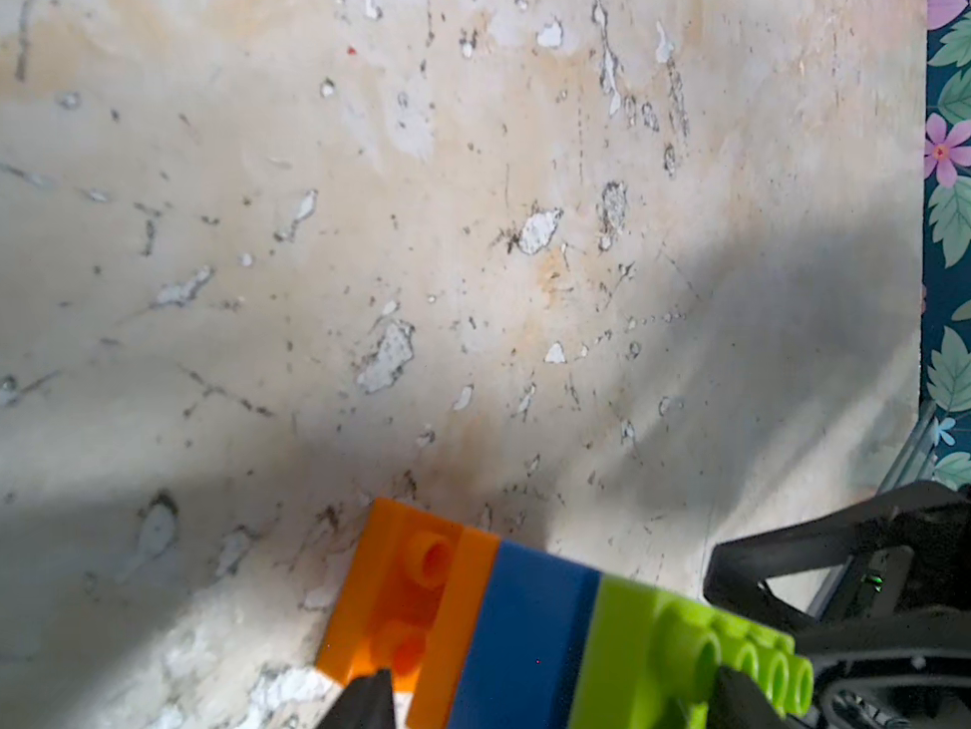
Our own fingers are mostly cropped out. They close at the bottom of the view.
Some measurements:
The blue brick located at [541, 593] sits 1.5 centimetres from the gripper's fingertips.
